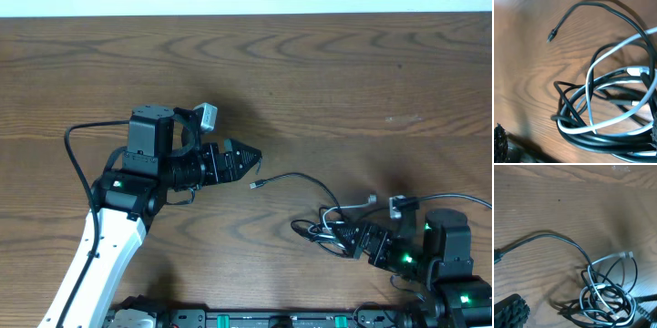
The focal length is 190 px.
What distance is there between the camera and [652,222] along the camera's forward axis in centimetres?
57.9

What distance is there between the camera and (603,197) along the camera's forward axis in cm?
42.2

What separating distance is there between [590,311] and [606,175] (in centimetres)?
30.2

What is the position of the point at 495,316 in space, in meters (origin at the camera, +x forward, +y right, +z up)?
(0.083, -0.032, -0.028)

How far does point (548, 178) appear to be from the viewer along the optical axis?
1.082ft

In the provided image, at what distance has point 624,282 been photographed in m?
0.464

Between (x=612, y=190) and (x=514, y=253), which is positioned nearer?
(x=514, y=253)

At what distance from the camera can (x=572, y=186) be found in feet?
1.194

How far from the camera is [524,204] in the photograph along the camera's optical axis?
30.1 cm

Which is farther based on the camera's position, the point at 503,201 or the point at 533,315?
the point at 533,315

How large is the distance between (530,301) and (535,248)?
0.262 ft

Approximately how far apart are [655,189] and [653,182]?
0.085 feet

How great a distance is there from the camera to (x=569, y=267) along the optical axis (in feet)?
1.159

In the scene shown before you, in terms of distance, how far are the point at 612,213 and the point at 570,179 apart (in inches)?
5.32

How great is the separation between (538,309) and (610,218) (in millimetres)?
248

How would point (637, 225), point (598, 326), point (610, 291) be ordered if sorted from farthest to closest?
point (637, 225)
point (610, 291)
point (598, 326)

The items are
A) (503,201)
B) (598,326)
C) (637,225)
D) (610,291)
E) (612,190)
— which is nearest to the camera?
(503,201)

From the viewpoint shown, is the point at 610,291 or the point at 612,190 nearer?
the point at 610,291

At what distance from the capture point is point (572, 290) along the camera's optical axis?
0.356 meters

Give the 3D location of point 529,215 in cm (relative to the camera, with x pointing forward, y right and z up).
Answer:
(30.6, -7.0, 4.9)

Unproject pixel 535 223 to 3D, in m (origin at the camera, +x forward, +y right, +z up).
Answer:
(0.312, -0.063, 0.037)

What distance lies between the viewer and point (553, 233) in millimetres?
334

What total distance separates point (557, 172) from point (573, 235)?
0.115m
